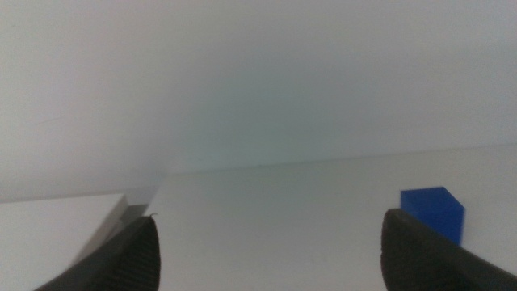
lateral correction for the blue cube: Right 18 centimeters
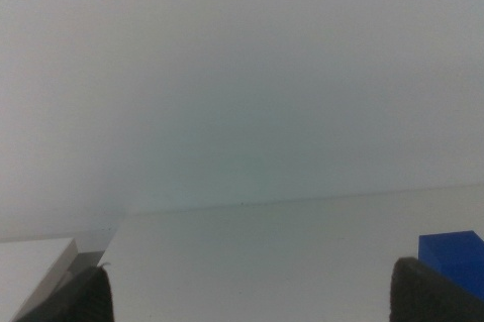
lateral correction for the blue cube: Right 18 centimeters
